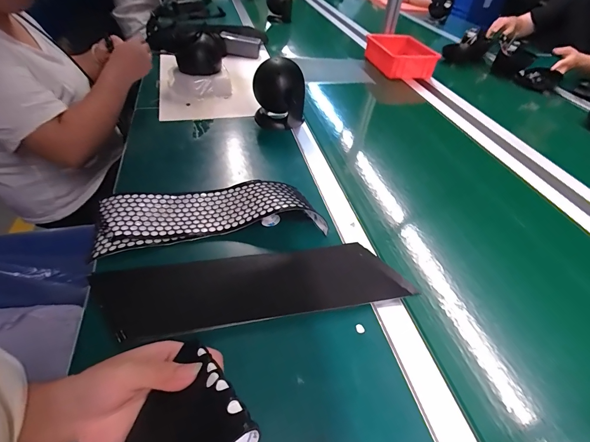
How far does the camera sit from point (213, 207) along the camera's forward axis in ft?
1.689

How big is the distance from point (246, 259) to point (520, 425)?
1.184 ft

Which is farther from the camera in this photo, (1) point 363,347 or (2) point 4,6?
(2) point 4,6

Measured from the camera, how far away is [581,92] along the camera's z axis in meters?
1.059

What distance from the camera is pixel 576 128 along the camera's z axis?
1.132 m

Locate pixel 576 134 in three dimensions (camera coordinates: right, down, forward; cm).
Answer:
(100.9, -31.1, 113.6)

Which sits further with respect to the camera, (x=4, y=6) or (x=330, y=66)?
(x=330, y=66)

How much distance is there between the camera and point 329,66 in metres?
1.155

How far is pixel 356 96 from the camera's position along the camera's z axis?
41.02 inches

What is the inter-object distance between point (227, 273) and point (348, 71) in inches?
40.21

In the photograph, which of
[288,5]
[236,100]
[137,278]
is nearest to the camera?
[137,278]

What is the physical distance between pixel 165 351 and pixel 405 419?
250 millimetres

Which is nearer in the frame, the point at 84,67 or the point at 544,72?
the point at 84,67

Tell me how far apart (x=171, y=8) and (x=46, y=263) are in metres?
1.203

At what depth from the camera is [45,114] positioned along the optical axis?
1.871 feet

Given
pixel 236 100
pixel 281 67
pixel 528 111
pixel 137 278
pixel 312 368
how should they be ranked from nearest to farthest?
pixel 312 368 < pixel 137 278 < pixel 281 67 < pixel 236 100 < pixel 528 111

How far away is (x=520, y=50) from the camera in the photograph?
43.52 inches

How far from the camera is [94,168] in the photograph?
754 mm

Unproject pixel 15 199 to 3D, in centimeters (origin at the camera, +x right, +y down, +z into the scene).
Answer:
(-65.3, -5.0, 74.2)

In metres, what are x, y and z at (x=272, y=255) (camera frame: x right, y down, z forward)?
(-0.032, 0.050, 0.456)

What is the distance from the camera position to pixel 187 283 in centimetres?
43.8

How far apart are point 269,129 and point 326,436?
1.966 feet

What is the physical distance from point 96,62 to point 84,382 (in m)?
0.874
